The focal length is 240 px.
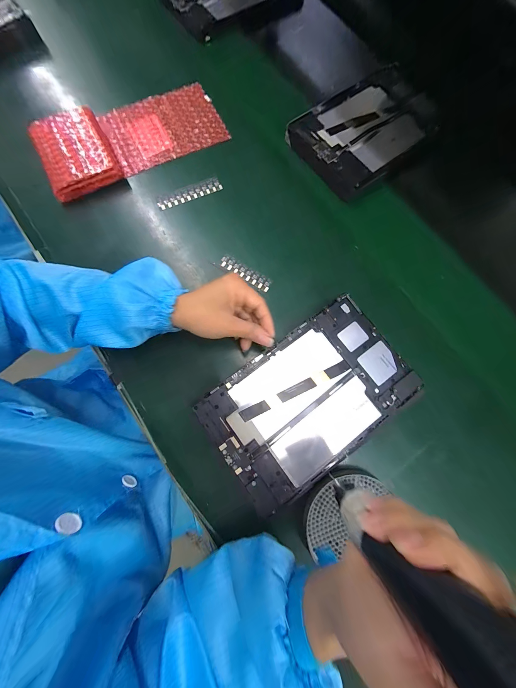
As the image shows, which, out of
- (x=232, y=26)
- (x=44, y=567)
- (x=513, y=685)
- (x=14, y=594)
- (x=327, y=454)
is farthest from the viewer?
(x=232, y=26)

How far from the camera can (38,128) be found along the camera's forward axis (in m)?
0.344

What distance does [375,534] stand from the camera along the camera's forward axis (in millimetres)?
148

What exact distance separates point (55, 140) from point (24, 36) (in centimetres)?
26.2

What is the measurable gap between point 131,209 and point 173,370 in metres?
0.247

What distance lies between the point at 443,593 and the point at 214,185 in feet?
1.524

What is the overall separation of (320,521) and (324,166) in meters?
0.484

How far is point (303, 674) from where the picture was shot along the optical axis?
0.167m

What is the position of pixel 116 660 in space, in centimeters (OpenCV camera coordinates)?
(-12.0, 26.8, 20.6)

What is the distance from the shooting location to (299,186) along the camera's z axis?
380mm

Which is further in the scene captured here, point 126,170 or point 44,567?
point 126,170

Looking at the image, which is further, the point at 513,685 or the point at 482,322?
the point at 482,322

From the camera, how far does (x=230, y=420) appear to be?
0.285m

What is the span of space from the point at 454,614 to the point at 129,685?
261mm

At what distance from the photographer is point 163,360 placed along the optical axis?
0.323 metres

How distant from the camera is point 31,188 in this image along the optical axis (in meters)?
0.371

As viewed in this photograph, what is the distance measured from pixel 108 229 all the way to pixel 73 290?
6.11 inches

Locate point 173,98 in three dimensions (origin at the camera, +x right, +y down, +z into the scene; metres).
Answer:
(-0.138, -0.400, 0.396)

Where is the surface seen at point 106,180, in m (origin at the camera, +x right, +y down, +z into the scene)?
(-0.222, -0.240, 0.356)

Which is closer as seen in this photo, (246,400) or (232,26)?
(246,400)

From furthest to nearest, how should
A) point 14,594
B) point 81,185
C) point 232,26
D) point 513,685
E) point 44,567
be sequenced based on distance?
point 232,26 > point 81,185 > point 44,567 > point 14,594 > point 513,685

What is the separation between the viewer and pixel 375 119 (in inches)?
15.30

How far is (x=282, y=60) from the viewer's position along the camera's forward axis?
491 millimetres
